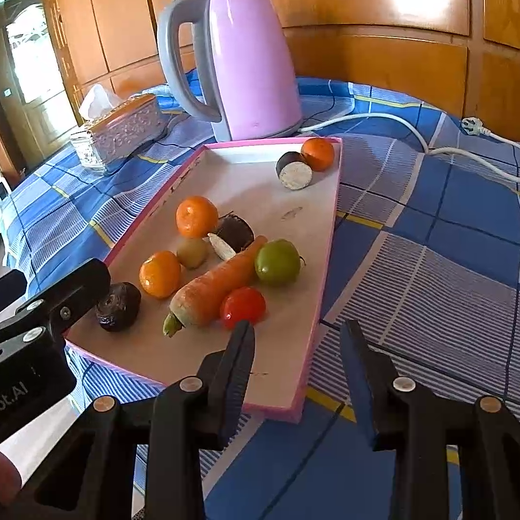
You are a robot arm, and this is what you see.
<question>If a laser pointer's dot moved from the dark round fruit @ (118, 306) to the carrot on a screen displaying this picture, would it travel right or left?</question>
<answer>right</answer>
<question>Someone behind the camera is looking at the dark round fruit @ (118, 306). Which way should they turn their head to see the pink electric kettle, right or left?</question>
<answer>right</answer>
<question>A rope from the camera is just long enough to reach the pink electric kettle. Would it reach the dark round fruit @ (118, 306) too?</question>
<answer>yes</answer>
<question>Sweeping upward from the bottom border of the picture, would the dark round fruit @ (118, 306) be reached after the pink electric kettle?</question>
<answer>no</answer>
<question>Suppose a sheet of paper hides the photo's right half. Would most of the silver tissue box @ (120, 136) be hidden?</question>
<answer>no</answer>
